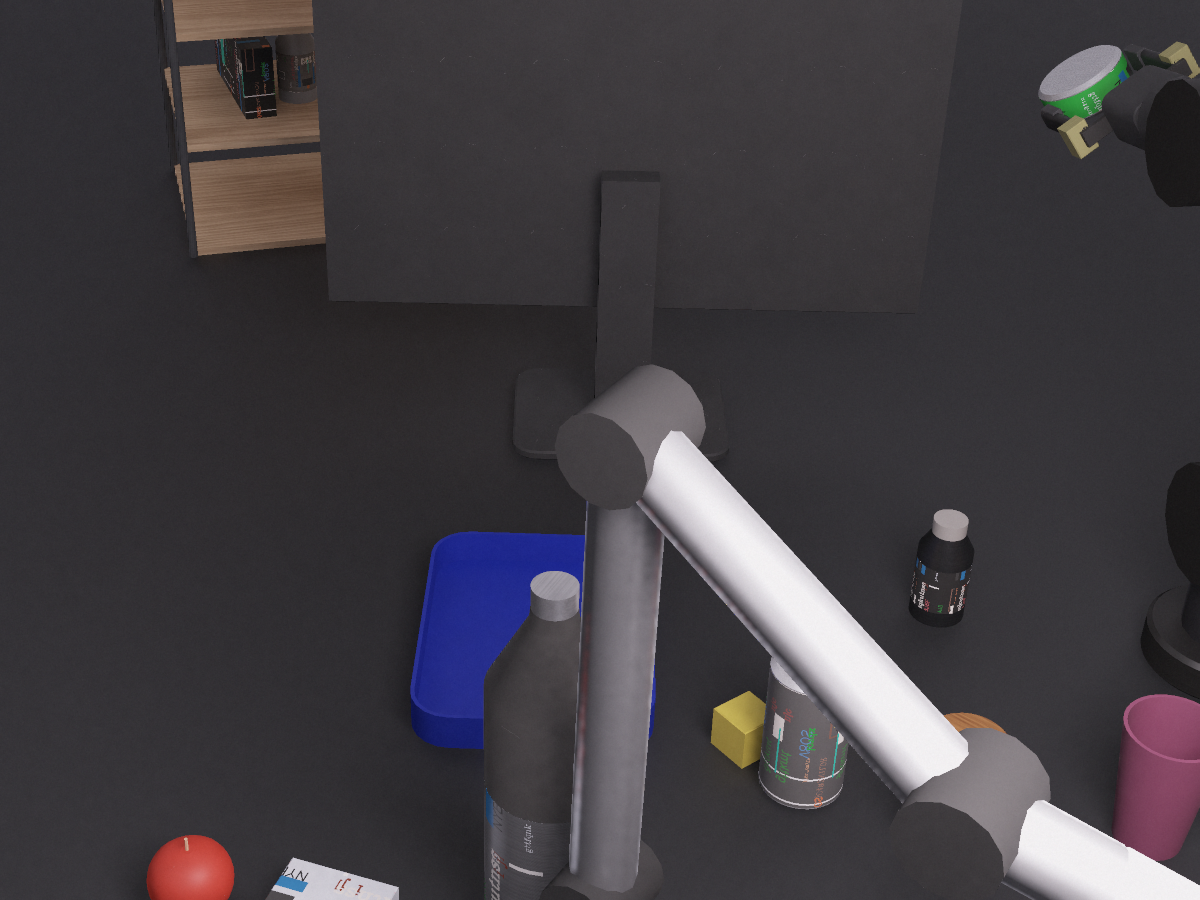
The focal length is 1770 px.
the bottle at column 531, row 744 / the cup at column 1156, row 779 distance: 0.49 metres
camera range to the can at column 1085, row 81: 1.65 metres
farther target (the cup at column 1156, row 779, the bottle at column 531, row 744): the cup
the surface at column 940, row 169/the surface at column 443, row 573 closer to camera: the surface at column 443, row 573
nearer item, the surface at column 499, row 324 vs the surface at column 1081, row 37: the surface at column 499, row 324
